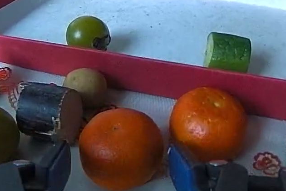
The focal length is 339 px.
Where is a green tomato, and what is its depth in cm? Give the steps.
Pixel: (87, 32)
Edges: (66, 29), (109, 34)
Size in the image = sqrt((109 - 66)**2 + (34 - 29)**2) = 43 px
True size ~ 3.4 cm
Depth = focal length * true size / size in the image = 339 * 3.4 / 43 = 26.8 cm
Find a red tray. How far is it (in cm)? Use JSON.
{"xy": [152, 75], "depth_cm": 21.7}
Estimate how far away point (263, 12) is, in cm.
32.6
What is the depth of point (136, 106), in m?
0.225
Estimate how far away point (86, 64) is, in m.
0.234
